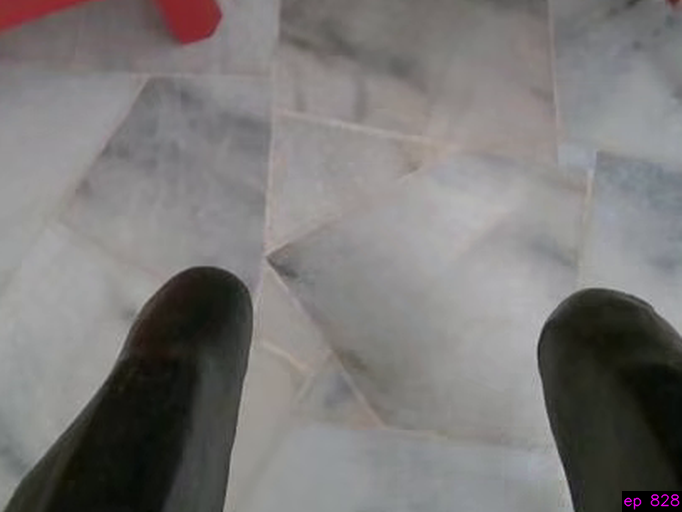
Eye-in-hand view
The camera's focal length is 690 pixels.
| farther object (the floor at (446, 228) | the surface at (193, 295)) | The floor at (446, 228). |
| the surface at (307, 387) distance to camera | 0.664 m. |
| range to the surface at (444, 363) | 0.675 m. |
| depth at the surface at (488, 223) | 0.726 m. |
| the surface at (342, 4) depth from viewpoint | 0.810 m. |
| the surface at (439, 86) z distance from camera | 0.779 m. |
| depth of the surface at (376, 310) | 0.691 m. |
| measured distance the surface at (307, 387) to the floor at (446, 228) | 0.221 m. |
